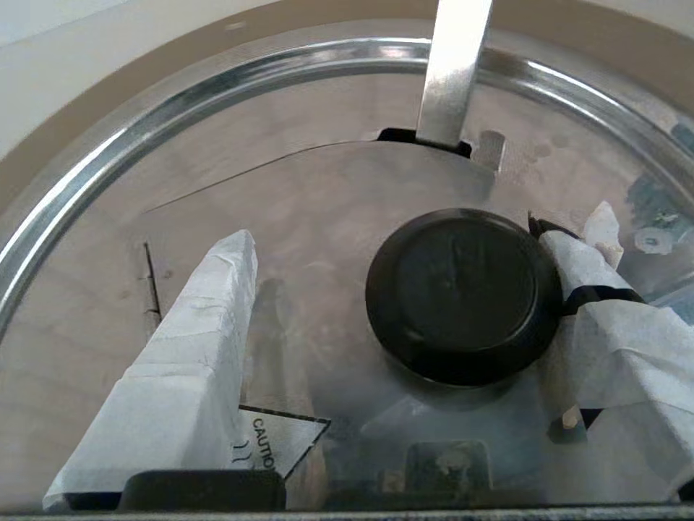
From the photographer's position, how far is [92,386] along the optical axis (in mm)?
132

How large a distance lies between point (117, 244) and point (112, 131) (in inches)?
1.72

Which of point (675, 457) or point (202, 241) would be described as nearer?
point (675, 457)

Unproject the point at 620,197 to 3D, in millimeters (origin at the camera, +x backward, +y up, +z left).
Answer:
(-130, 18, -78)

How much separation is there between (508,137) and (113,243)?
13.1 cm

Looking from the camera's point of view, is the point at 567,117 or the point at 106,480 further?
the point at 567,117

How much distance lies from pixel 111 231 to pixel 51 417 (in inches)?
2.34

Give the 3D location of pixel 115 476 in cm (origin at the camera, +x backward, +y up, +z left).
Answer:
(-6.4, -3.0, 3.2)

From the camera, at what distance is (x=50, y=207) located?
6.23 inches

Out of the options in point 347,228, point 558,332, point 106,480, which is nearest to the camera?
point 106,480

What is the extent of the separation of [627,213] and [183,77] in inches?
6.07

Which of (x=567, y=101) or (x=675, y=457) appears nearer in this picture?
(x=675, y=457)

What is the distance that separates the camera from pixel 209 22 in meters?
0.19

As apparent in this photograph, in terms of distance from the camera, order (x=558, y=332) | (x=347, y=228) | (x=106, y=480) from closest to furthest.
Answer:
(x=106, y=480)
(x=558, y=332)
(x=347, y=228)

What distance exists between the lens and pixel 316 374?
0.12 meters

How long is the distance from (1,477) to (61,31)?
17.8cm

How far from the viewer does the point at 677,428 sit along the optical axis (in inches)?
2.63

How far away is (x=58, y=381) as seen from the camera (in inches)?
5.32

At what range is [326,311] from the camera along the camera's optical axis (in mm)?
130

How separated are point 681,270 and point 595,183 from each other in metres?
0.03

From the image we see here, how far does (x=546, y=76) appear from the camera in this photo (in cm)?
14.8

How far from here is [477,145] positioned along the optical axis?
0.15 metres

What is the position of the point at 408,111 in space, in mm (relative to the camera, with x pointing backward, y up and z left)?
(-157, 50, -21)
